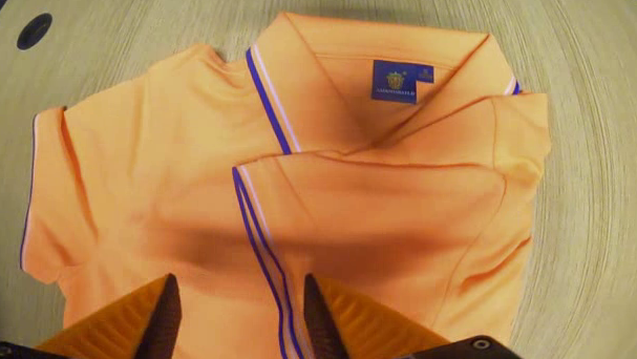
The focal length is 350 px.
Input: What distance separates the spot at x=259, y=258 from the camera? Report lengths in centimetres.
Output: 18.0
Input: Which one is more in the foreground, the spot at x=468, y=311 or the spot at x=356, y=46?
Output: spot at x=468, y=311
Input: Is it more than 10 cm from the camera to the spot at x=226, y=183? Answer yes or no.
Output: yes
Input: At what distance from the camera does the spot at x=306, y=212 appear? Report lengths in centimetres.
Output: 18.4
